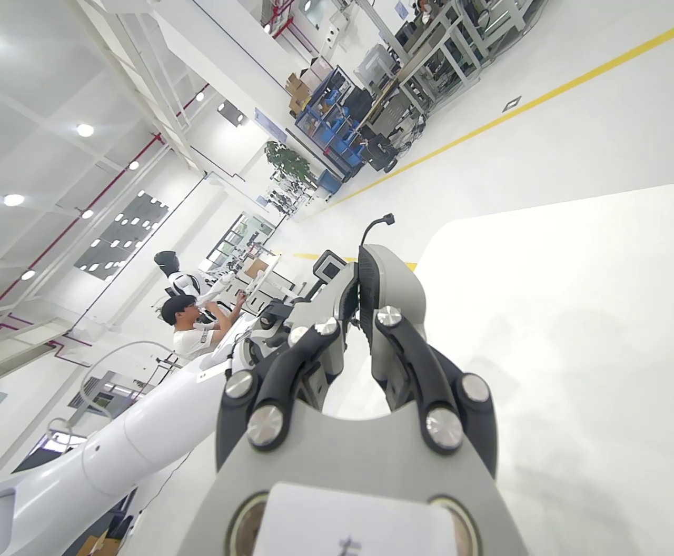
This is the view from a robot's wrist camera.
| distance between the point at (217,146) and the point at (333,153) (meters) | 3.19 |
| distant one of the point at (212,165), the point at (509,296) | point at (212,165) |
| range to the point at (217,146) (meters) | 5.86 |
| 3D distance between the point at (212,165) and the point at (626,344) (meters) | 7.31 |
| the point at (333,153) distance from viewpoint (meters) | 4.96 |
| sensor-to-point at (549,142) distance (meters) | 1.43 |
